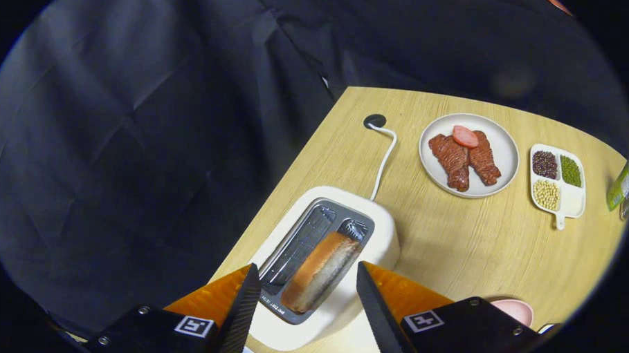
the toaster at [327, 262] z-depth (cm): 16.2
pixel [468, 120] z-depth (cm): 38.8
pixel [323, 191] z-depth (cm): 25.7
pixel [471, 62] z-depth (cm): 42.5
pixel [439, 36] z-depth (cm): 42.2
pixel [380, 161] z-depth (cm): 45.1
